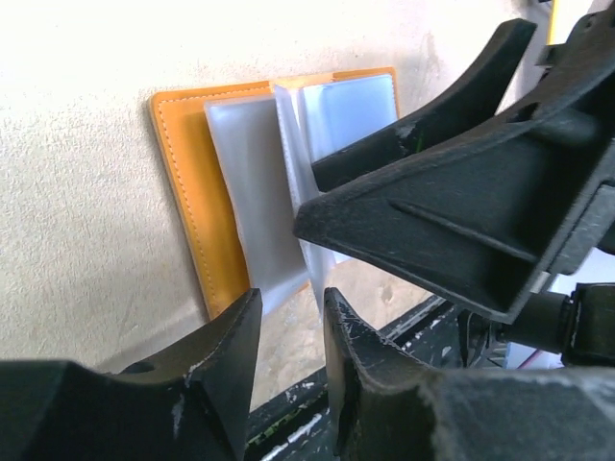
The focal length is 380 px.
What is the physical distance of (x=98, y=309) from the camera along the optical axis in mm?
130

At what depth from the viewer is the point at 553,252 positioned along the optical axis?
113 mm

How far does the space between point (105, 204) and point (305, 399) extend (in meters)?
0.154

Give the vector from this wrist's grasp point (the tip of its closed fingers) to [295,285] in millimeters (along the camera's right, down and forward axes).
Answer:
(0, 2, 44)

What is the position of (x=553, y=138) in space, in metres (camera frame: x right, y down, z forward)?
(0.071, -0.028, 0.108)

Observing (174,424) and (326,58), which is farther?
(326,58)

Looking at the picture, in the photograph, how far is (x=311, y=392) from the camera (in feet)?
0.721

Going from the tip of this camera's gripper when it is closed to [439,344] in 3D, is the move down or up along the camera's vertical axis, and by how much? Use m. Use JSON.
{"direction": "down", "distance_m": 0.073}

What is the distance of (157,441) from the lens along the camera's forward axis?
0.170 ft

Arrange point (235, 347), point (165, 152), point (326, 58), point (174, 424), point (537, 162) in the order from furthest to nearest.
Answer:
point (326, 58) > point (165, 152) > point (537, 162) > point (235, 347) > point (174, 424)

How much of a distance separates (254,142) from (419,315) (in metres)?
0.213

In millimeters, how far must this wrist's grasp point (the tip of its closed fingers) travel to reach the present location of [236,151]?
64

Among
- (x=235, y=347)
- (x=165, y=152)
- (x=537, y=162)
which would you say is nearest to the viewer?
(x=235, y=347)

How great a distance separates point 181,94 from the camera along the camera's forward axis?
0.465 ft

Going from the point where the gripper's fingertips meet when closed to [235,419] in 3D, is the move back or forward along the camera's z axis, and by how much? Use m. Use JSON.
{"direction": "back", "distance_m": 0.058}

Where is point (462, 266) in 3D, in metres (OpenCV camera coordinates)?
(0.053, 0.012, 0.132)

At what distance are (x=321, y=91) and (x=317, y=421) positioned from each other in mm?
185

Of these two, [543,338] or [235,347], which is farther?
[543,338]

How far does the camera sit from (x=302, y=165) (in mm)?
178

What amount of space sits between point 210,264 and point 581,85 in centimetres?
13.9

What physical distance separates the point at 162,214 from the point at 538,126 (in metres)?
0.130

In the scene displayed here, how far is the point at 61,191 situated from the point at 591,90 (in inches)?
6.42

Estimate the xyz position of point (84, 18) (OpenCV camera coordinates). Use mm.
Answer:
(-73, -68, 117)

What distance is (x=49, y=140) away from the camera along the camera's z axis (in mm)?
114

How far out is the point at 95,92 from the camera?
12.2 cm

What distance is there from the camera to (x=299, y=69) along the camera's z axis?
0.603 feet

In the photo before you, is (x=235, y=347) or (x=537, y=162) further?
(x=537, y=162)
